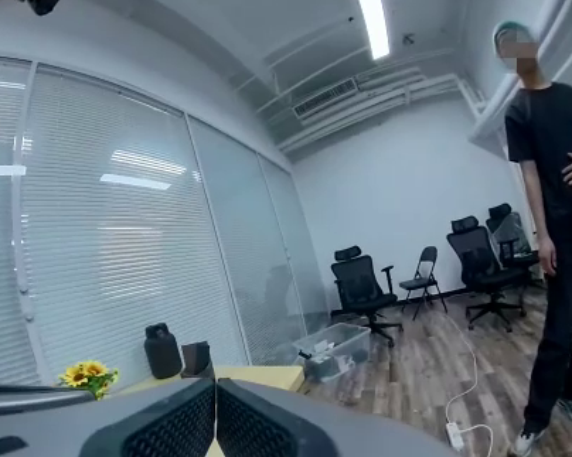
Input: the depth at the spot at (388, 398) in meters?
Output: 1.2 meters
Input: For this image, determine the depth of the spot at (307, 333). I need it in meters.
Output: 2.3 meters
Input: I need the actual distance from the spot at (364, 396) to the spot at (155, 183), not the on-screen one. I need it in meters.
Output: 2.0 meters
Input: Depth of the spot at (242, 186) from the viewer in meters?
Output: 2.0 meters
